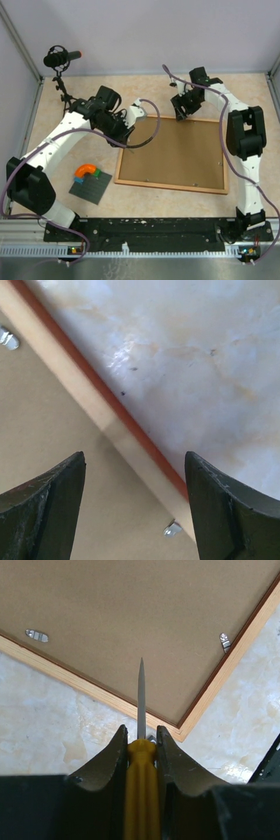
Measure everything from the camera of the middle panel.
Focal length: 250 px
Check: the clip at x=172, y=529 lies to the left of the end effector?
no
